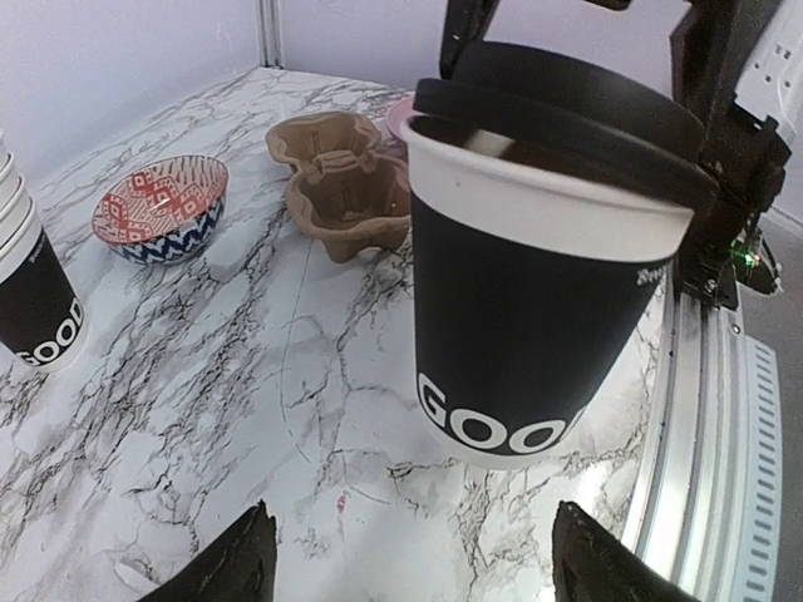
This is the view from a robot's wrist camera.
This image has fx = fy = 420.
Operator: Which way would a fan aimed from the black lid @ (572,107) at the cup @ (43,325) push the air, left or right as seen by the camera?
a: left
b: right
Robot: a
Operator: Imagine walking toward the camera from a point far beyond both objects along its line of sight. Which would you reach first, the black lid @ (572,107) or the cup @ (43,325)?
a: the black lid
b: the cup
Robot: b
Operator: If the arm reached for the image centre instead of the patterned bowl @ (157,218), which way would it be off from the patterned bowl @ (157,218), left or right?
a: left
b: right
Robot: b
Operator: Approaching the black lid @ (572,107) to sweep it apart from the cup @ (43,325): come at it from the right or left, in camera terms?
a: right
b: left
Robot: b
